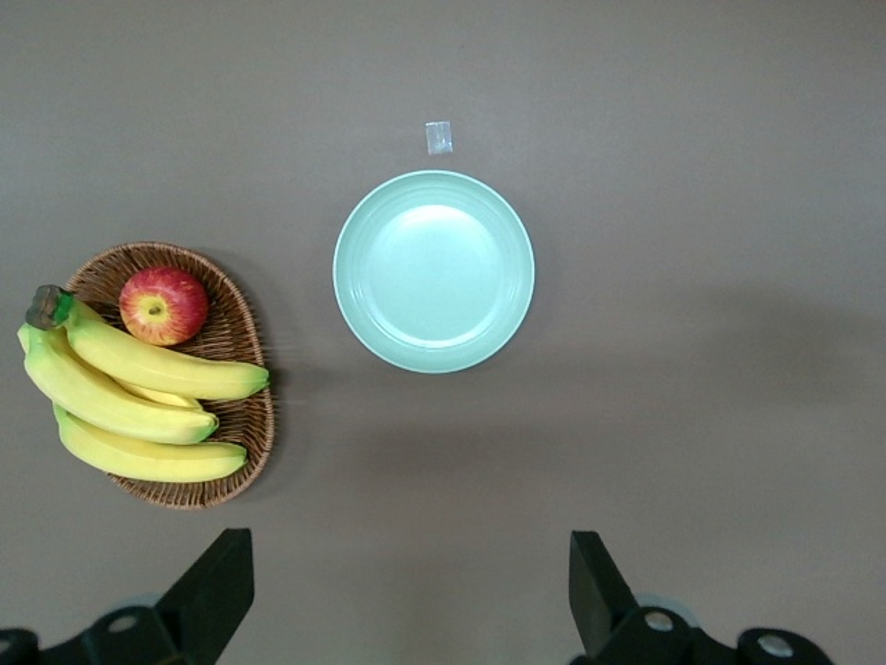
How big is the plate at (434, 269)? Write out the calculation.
Physical size ≈ 19.8 cm
Opposite edges: (332, 272), (535, 272)
Size in pixels = 535 − 332 = 203 px
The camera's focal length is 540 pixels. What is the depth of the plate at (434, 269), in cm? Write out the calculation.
Depth = focal length × physical size / size in pixels = 540 × 19.8 / 203 = 52.7 cm
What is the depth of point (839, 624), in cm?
61.4
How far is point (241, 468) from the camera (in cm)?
56.3
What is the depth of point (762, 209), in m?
0.533
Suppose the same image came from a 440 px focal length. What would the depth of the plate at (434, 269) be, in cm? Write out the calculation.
Depth = focal length × physical size / size in pixels = 440 × 19.8 / 203 = 42.9 cm
